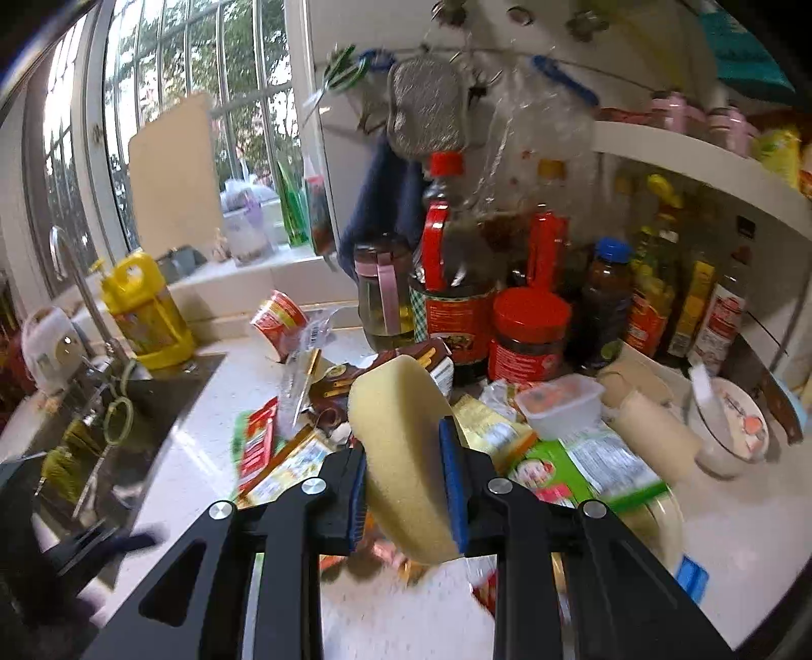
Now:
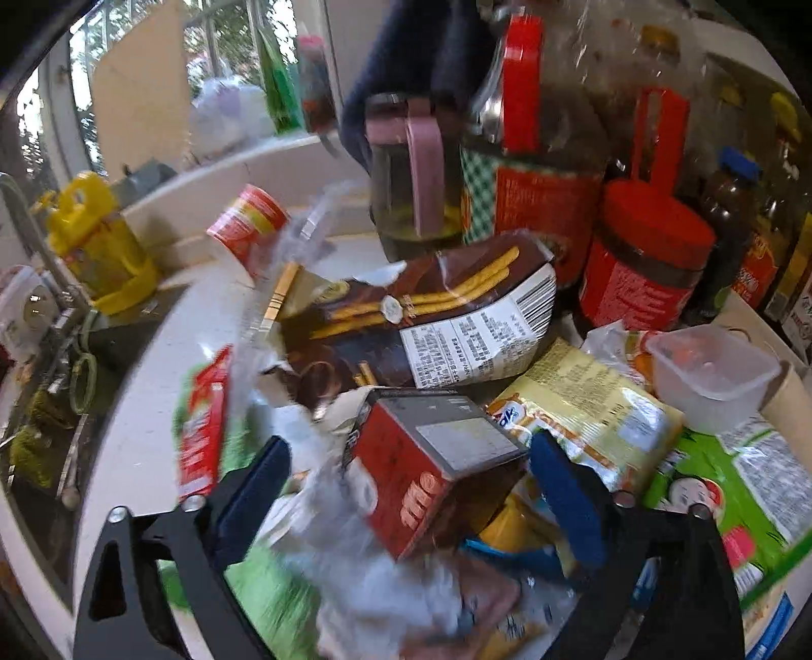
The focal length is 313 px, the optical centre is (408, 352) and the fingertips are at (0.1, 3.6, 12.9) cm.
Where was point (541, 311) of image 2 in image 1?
[446, 382]
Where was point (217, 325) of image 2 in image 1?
[254, 386]
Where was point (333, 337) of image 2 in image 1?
[337, 396]
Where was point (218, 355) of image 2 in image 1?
[268, 403]
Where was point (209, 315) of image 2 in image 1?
[247, 378]
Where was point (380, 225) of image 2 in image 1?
[365, 324]
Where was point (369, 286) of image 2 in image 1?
[356, 368]
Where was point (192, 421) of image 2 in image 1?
[250, 441]
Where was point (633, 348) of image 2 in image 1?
[513, 395]
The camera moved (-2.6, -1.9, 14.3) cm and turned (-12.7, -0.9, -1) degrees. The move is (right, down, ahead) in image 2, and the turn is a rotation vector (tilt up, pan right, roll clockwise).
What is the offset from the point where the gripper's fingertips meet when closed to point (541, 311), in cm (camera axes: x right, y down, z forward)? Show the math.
In image 1: (446, 382)
Lens distortion: too large to triangulate
Depth by eye ≈ 14.0 cm
Right of the camera ≈ 6.4 cm
Down from the camera ≈ -2.0 cm
From the fingertips = (right, down, depth) − fingertips = (6.4, -2.0, 14.0) − (0.1, 3.6, 12.9) = (6.3, -5.6, 1.1) cm
Between the fingers? no
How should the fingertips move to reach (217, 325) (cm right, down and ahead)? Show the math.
In image 1: (254, 386)
Lens distortion: too large to triangulate
Depth by eye ≈ 26.0 cm
Right of the camera ≈ -18.4 cm
Down from the camera ≈ -2.5 cm
From the fingertips = (right, down, depth) − fingertips = (-18.4, -2.5, 26.0) − (0.1, 3.6, 12.9) = (-18.5, -6.1, 13.1) cm
Between the fingers? no
